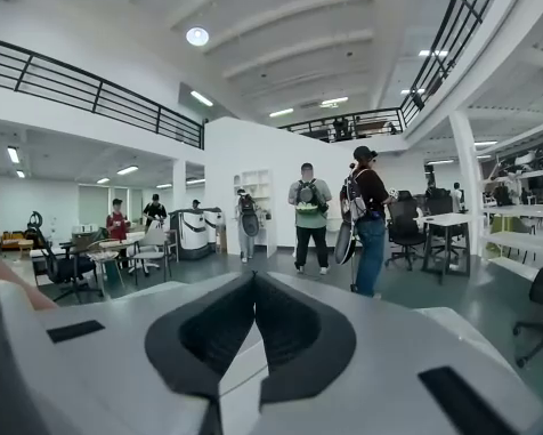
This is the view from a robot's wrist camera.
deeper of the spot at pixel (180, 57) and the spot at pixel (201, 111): spot at pixel (201, 111)
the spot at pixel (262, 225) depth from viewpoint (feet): 12
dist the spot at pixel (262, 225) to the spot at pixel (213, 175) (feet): 6
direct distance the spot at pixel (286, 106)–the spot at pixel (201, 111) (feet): 13
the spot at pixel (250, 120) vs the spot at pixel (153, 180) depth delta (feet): 3
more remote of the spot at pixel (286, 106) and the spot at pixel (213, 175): spot at pixel (286, 106)
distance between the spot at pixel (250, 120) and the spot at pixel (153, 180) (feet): 16
